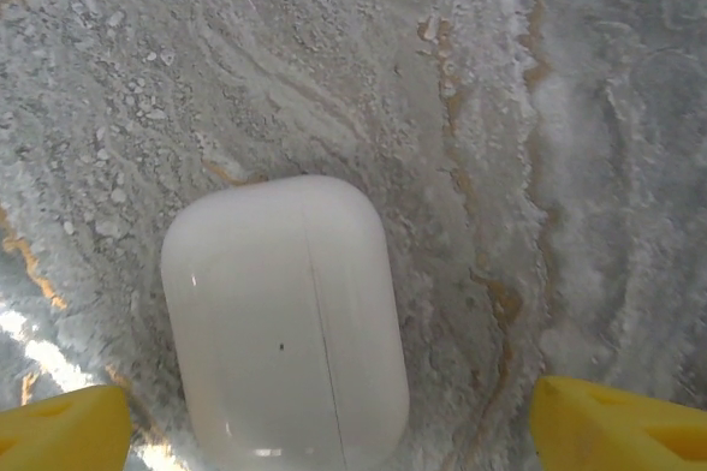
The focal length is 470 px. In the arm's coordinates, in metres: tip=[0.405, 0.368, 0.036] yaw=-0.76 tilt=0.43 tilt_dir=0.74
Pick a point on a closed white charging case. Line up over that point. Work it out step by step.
Closed white charging case: at (284, 321)
Going straight down, the gripper lands at: (329, 402)
Gap right in the picture ≈ -0.008 m
Gap up in the picture ≈ 0.019 m
Picture right, in the arm's axes = (cos(yaw), sin(yaw)) = (cos(-0.76), sin(-0.76)) = (0.725, -0.689)
Picture up, in the arm's axes = (-sin(yaw), cos(yaw)) = (0.689, 0.725)
Move = gap right × picture right + gap up × picture up = -0.008 × (0.725, -0.689) + 0.019 × (0.689, 0.725) = (0.007, 0.019) m
Goal = tip + move = (0.405, 0.368) + (0.007, 0.019) = (0.412, 0.387) m
Length of the move = √(0.007² + 0.019²) = 0.02025 m
Already lined up (within 0.02 m)? 0.02025 ≥ 0.02, so no
